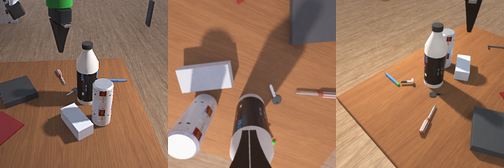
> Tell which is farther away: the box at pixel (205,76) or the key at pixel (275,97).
The key.
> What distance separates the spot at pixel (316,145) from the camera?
Around 0.383 meters.
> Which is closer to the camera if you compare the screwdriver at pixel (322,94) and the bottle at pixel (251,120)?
The bottle.
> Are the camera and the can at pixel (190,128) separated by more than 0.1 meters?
Yes.
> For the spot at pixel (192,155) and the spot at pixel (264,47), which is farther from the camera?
The spot at pixel (264,47).
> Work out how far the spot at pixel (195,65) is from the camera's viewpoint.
Around 0.293 meters.
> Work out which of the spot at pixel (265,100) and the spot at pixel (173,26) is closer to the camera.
The spot at pixel (173,26).
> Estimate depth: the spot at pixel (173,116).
Around 0.343 meters.
